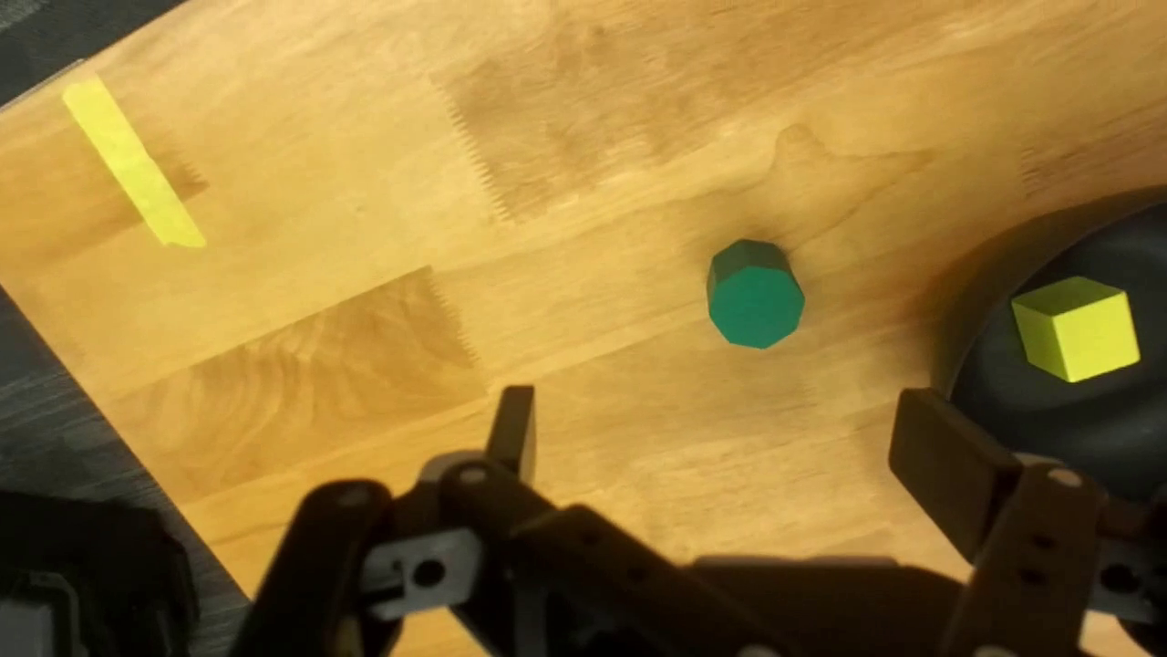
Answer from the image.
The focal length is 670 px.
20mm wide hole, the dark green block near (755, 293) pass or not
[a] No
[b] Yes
a

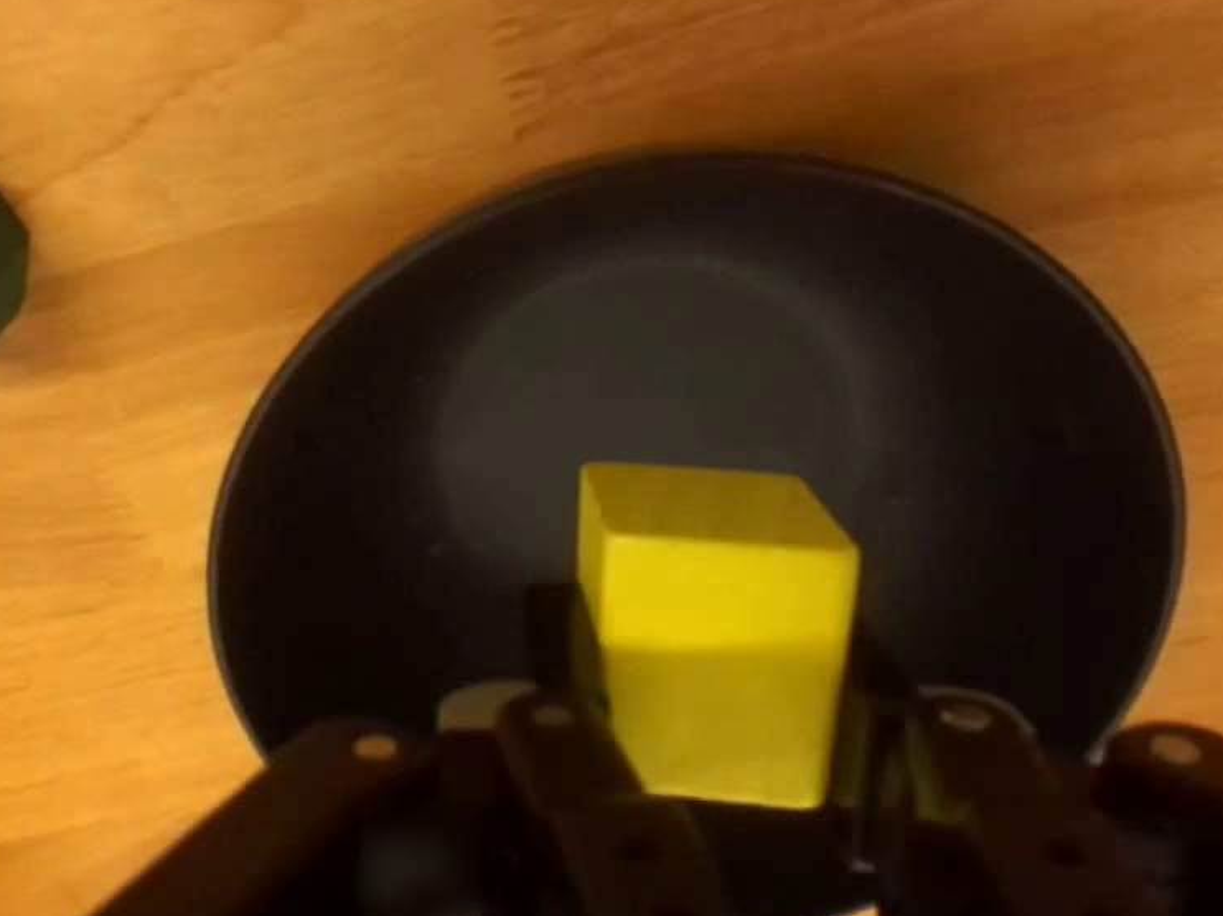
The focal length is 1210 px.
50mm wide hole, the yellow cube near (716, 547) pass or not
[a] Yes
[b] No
a

